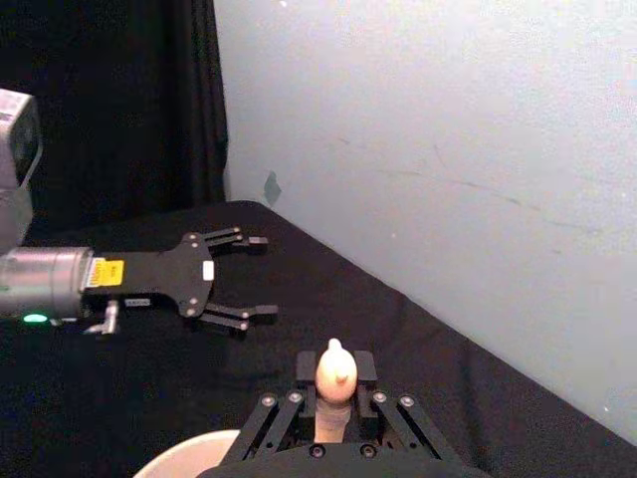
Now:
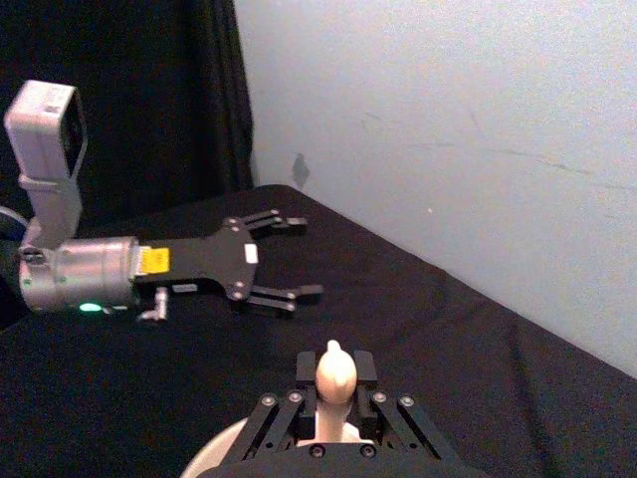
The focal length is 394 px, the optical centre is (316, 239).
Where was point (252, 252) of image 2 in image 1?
[209, 269]
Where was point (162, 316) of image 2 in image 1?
[111, 330]
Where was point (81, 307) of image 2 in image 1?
[24, 317]
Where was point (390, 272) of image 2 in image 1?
[351, 293]
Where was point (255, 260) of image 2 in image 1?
[212, 277]
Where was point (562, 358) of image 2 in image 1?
[509, 385]
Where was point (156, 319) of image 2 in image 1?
[103, 333]
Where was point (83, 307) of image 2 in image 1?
[27, 317]
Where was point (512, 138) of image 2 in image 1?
[470, 172]
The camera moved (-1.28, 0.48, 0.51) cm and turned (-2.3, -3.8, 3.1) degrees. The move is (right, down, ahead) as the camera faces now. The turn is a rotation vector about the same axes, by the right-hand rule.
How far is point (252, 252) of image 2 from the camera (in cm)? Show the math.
Same point in image 1: (209, 269)
Lens distortion: small
Corrected for the turn = (209, 269) rotated by (2.3, 3.8, -3.1) degrees = (238, 258)
Disparity in x = 238 - 252 = -14 px
Pixels from centre = 238 - 316 = -78 px
Depth = (focal length * move right - pixels from centre * move ahead) / disparity = (394 * (-1.28) - (-78) * 0.51) / (-14) = (-504.32 - (-39.78)) / (-14) = -464.54 / (-14) = 33.2 cm
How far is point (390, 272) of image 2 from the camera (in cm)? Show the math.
Same point in image 1: (351, 293)
Lens distortion: small
Corrected for the turn = (351, 293) rotated by (2.3, 3.8, -3.1) degrees = (380, 275)
Disparity in x = 380 - 390 = -10 px
Pixels from centre = 380 - 316 = 64 px
Depth = (focal length * move right - pixels from centre * move ahead) / disparity = (394 * (-1.28) - 64 * 0.51) / (-10) = (-504.32 - 32.64) / (-10) = -536.96 / (-10) = 53.7 cm
